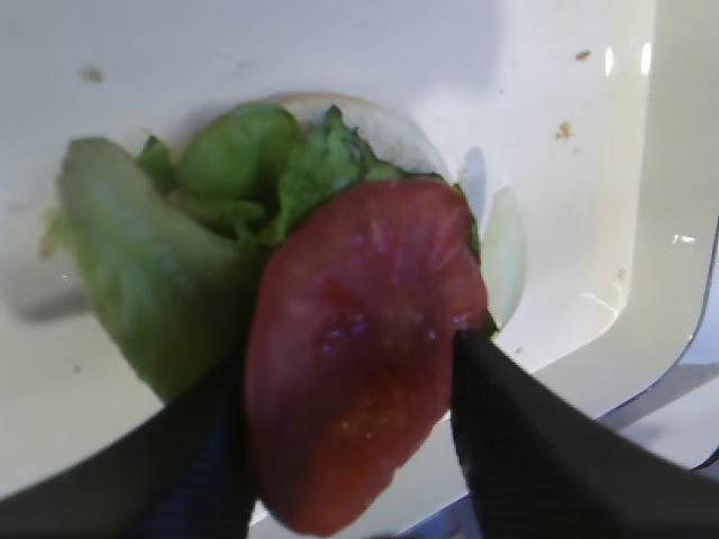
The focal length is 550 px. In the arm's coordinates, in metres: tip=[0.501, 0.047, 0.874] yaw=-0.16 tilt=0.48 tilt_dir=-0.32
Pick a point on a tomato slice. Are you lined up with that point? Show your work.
Tomato slice: at (360, 337)
Where the gripper would land: (365, 370)
Gap right in the image: about -0.007 m
Gap up in the image: about 0.018 m
Image right, in the arm's axes = (cos(yaw), sin(yaw)) = (cos(-0.16), sin(-0.16)) = (0.987, -0.159)
Image up, in the arm's axes = (-sin(yaw), cos(yaw)) = (0.159, 0.987)
Move = gap right * image right + gap up * image up = -0.007 * (0.987, -0.159) + 0.018 * (0.159, 0.987) = (-0.004, 0.019) m
Target = tip + move = (0.501, 0.047) + (-0.004, 0.019) = (0.497, 0.066) m
Distance to move = sqrt((-0.004)^2 + 0.019^2) = 0.019 m
Lined up (within 0.02 m)? 0.019 < 0.02, so yes
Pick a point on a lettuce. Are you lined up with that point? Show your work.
Lettuce: at (135, 282)
Where the gripper would land: (365, 370)
Gap right in the image: about -0.041 m
Gap up in the image: about 0.028 m
Image right, in the arm's axes = (cos(yaw), sin(yaw)) = (cos(-0.16), sin(-0.16)) = (0.987, -0.159)
Image up, in the arm's axes = (-sin(yaw), cos(yaw)) = (0.159, 0.987)
Move = gap right * image right + gap up * image up = -0.041 * (0.987, -0.159) + 0.028 * (0.159, 0.987) = (-0.036, 0.034) m
Target = tip + move = (0.501, 0.047) + (-0.036, 0.034) = (0.465, 0.081) m
Distance to move = sqrt((-0.036)^2 + 0.034^2) = 0.050 m
Lined up (within 0.02 m)? 0.050 >= 0.02, so no
